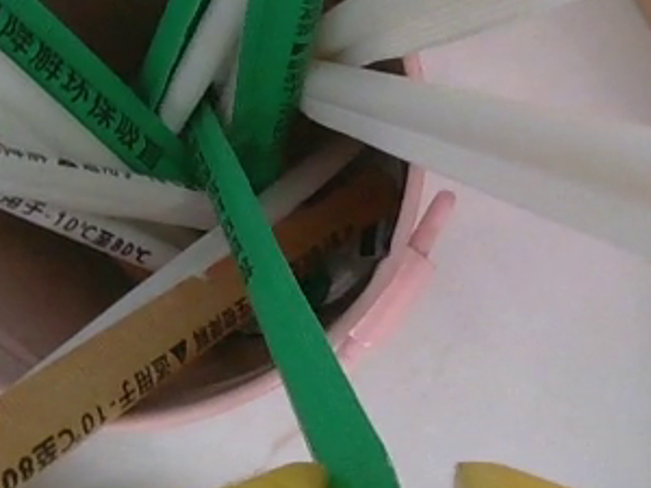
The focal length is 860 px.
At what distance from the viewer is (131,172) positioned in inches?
6.40

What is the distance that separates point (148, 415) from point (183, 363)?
1.1 centimetres

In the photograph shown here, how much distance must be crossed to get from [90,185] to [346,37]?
53 mm

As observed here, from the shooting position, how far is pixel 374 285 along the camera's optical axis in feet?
0.45

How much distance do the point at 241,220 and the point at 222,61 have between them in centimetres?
3.7

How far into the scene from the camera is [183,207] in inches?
6.64

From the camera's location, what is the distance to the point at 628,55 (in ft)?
0.78

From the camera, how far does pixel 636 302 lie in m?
0.24

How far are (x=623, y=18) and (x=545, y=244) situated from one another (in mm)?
69

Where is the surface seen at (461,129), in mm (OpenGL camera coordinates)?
(16, 14, -101)

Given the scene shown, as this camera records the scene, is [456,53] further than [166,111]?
Yes

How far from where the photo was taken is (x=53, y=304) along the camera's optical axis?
0.578ft

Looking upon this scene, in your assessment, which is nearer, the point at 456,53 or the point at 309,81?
the point at 309,81

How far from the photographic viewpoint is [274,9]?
11.9cm

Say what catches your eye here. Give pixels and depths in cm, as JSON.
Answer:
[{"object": "green straw", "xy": [330, 408], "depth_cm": 9.4}]

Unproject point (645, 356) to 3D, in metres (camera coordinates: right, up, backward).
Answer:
(0.091, -0.032, -0.238)

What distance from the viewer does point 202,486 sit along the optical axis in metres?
0.25

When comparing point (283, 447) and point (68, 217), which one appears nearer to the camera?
point (68, 217)
